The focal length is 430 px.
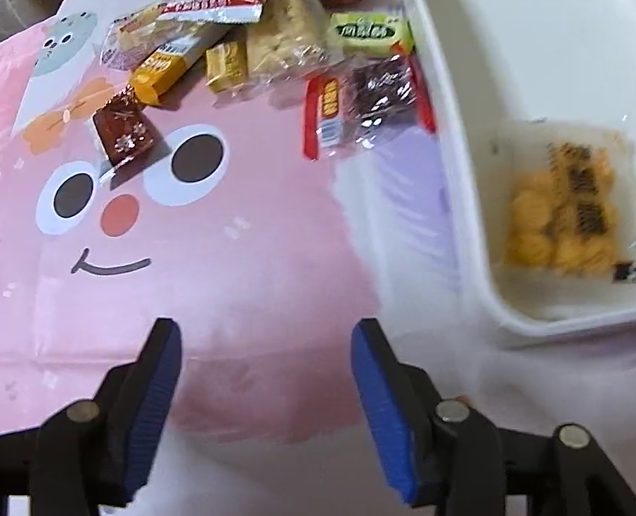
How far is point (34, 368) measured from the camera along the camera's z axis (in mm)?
255

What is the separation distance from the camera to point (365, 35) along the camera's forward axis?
0.282 metres

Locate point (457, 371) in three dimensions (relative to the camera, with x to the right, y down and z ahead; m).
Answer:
(0.074, 0.060, 0.213)

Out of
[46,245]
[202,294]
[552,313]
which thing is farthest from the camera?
[46,245]

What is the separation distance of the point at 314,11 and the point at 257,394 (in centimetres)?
26.6

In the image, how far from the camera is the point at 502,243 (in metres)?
0.193

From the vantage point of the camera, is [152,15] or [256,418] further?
[152,15]

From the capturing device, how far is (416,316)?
0.746 ft

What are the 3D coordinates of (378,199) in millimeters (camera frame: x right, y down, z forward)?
(36, -34, 254)

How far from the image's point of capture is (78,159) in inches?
12.44

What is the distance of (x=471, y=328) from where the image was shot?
219mm

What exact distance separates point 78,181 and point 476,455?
13.37 inches

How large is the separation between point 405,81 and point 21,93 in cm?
68.0

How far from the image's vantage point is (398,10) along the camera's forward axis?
309 millimetres

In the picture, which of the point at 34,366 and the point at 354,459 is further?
the point at 34,366

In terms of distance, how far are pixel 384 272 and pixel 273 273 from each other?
0.064m

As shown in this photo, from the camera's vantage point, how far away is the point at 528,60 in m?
0.268

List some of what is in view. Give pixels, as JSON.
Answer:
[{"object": "white bin", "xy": [448, 127]}]
